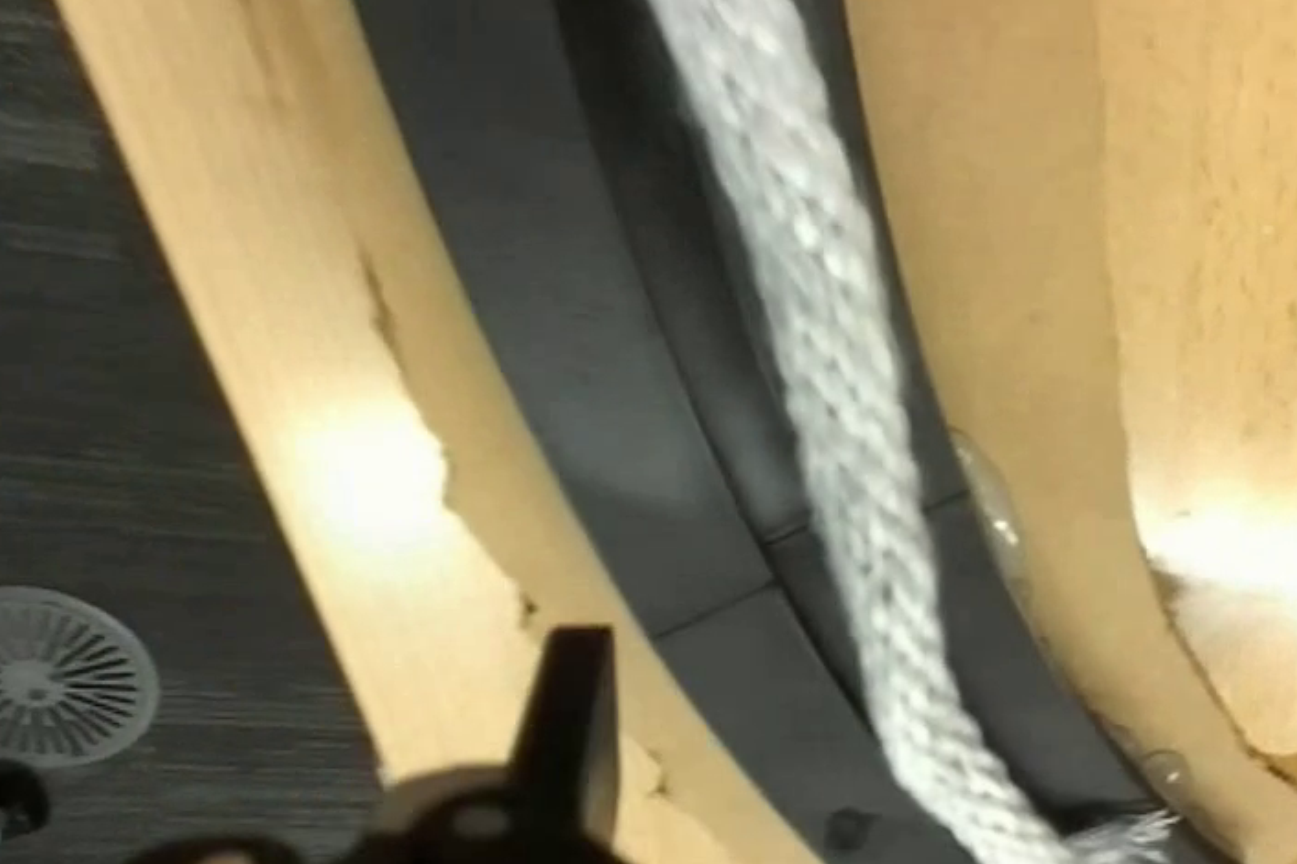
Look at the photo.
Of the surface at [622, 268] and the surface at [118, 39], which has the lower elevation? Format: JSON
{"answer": "surface at [118, 39]"}
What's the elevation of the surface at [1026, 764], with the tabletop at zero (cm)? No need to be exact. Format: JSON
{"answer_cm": 7}
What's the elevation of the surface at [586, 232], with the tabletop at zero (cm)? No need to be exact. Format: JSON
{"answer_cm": 8}
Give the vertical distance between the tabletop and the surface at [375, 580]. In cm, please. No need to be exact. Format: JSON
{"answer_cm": 0}
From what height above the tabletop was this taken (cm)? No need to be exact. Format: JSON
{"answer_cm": 27}
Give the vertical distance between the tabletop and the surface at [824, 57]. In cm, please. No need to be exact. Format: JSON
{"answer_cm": 8}
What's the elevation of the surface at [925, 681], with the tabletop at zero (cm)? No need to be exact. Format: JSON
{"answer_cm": 8}
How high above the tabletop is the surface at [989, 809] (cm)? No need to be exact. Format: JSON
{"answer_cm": 8}
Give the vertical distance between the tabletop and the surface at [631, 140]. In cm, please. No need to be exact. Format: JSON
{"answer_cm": 8}
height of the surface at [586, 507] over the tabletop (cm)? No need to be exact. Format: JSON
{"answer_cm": 8}
